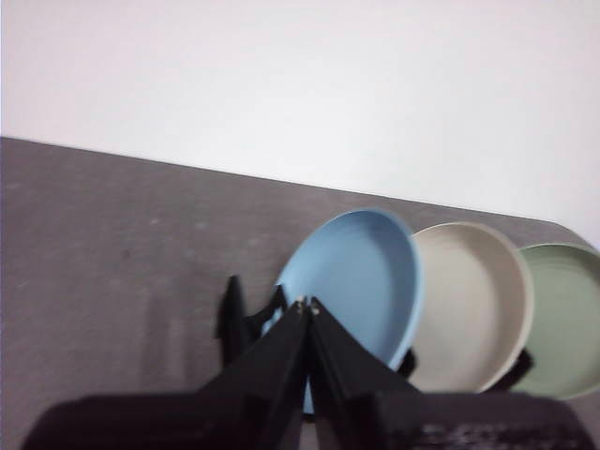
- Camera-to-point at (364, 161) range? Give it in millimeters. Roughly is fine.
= 878
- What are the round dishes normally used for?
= They are normally used for serving or holding food.
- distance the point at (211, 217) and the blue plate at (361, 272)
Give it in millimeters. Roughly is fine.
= 307
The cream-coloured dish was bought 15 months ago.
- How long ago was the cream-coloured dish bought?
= It was bought 15 months ago.
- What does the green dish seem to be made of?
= It seems to be made of plastic or a similar smooth, hard material.
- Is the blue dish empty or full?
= Empty
